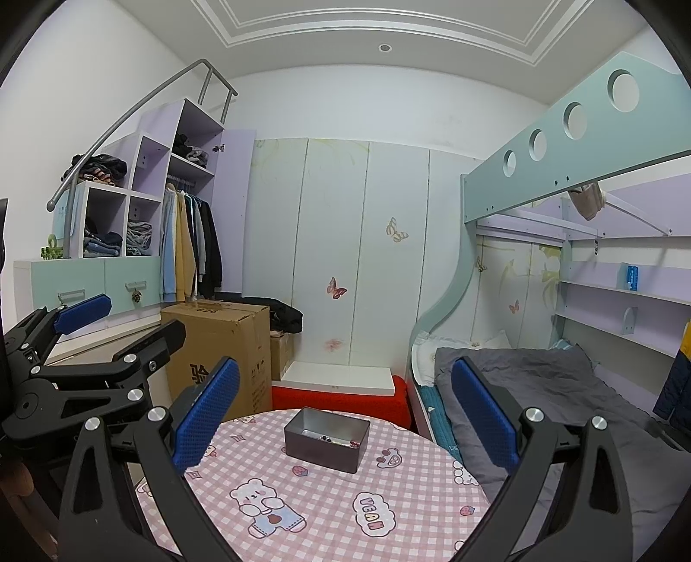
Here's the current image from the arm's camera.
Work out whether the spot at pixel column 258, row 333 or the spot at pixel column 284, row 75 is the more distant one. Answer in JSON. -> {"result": "spot at pixel column 284, row 75"}
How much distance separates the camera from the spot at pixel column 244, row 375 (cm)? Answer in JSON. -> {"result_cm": 98.2}
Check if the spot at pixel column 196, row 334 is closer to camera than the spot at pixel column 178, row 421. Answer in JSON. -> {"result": false}
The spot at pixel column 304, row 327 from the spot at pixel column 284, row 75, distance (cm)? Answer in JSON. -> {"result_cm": 184.2}
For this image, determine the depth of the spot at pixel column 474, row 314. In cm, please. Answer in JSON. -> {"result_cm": 156.0}
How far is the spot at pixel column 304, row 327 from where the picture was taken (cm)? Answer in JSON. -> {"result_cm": 165.3}
